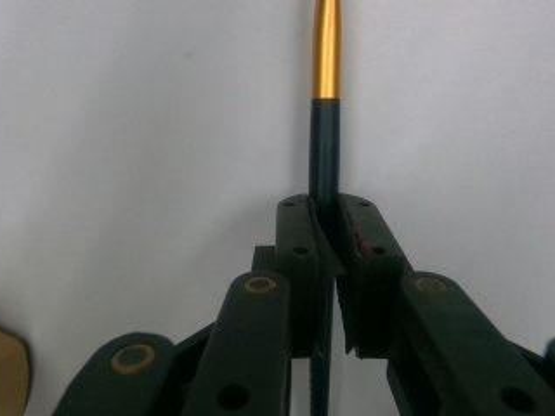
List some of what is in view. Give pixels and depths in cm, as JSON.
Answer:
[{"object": "handle", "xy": [323, 148], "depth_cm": 8.8}, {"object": "gold ferrule", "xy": [326, 52], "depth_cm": 8.3}]

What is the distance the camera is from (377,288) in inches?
2.87

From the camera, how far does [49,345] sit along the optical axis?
4.70 inches

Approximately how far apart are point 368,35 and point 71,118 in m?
0.085

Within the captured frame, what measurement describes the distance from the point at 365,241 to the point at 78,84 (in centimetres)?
8.9

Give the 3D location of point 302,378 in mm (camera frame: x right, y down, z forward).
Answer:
(7, 46, 102)

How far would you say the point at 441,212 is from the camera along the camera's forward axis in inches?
4.26

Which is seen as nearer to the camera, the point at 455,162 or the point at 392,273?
the point at 392,273

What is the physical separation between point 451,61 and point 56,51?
0.108 m

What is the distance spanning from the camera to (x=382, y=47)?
10.1 centimetres

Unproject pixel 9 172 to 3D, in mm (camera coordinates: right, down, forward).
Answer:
(-78, -10, 110)

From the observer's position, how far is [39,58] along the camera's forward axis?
10.4 centimetres

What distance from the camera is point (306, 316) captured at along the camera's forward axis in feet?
0.246

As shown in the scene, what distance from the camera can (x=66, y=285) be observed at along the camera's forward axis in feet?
0.379

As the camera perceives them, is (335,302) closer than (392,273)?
No

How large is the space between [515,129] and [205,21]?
0.091m

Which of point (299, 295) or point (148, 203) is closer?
point (299, 295)

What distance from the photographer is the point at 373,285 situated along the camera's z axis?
0.073m
